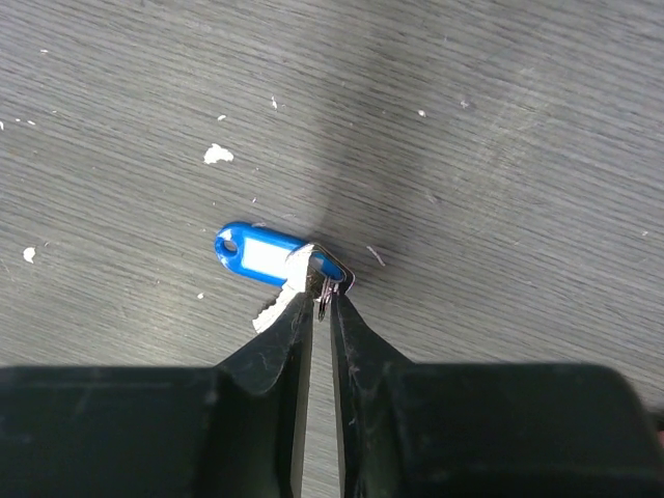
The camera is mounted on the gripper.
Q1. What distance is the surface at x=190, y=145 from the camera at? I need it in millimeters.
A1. about 138 millimeters

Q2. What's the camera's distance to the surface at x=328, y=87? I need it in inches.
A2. about 4.8 inches

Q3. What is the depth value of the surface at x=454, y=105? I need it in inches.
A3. about 4.6 inches

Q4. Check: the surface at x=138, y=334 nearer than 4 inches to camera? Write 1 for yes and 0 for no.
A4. 0

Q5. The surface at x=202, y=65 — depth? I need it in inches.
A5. about 4.9 inches

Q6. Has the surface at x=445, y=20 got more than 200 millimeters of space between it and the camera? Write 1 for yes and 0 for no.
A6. 0

